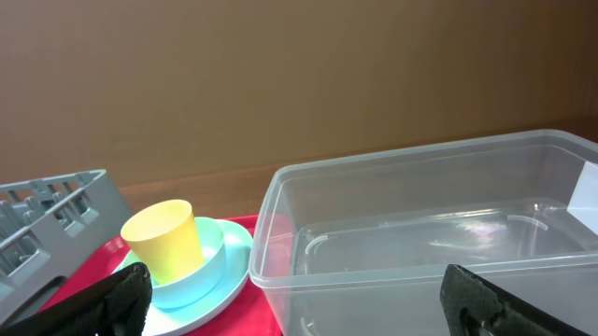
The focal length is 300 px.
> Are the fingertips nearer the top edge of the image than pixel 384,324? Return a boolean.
True.
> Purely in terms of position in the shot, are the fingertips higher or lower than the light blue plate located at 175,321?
The fingertips are higher in the shot.
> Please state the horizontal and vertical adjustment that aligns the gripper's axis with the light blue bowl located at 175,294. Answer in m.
The alignment correction needed for the light blue bowl located at 175,294 in the gripper frame is 0.127 metres to the left and 0.179 metres down.
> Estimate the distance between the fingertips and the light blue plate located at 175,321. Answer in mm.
The distance separating the light blue plate located at 175,321 from the fingertips is 280 millimetres.
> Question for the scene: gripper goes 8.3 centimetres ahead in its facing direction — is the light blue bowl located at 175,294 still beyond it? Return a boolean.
true
